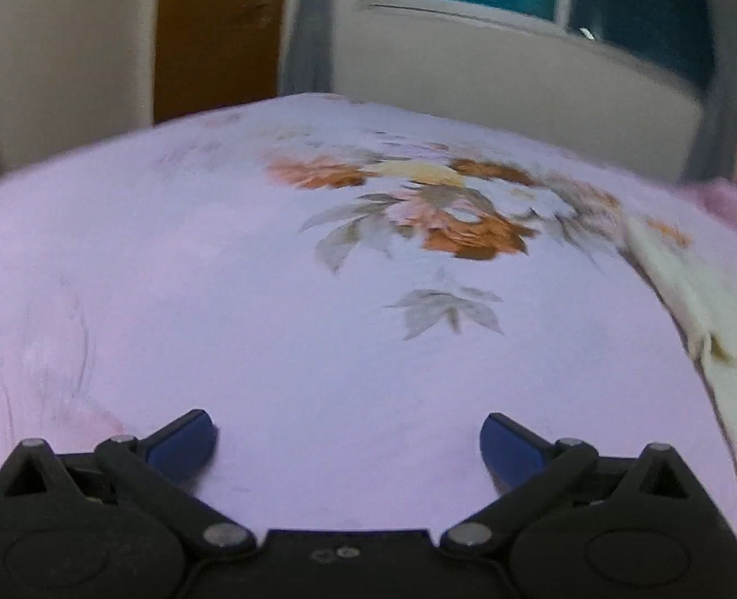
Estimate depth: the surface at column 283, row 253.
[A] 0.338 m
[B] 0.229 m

B

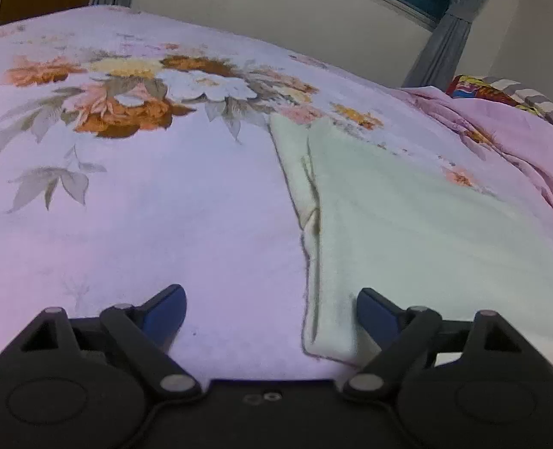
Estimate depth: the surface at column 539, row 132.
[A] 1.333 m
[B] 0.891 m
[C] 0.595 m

C

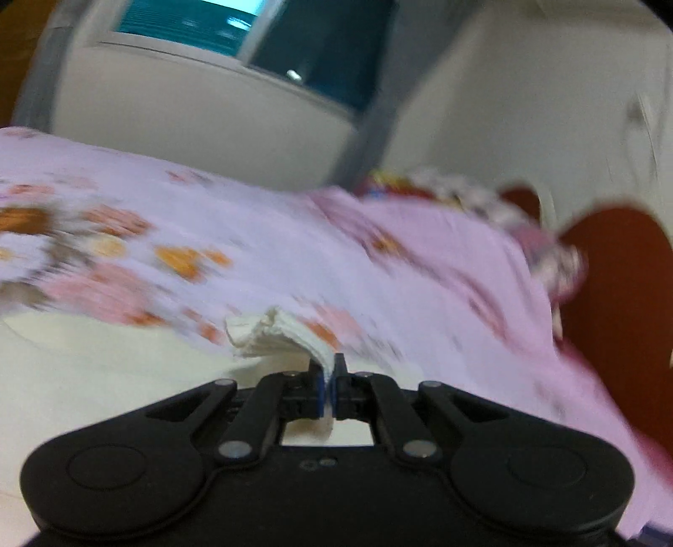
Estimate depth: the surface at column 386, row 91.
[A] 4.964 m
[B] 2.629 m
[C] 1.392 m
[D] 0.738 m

C

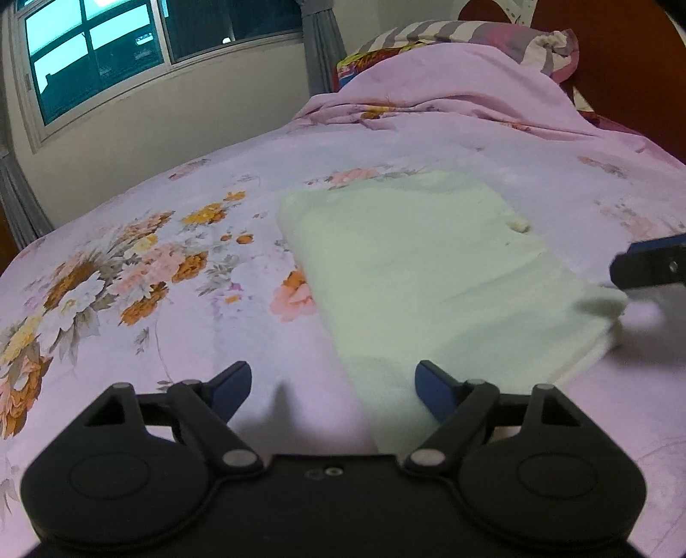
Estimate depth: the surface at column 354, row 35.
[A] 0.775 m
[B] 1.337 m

B

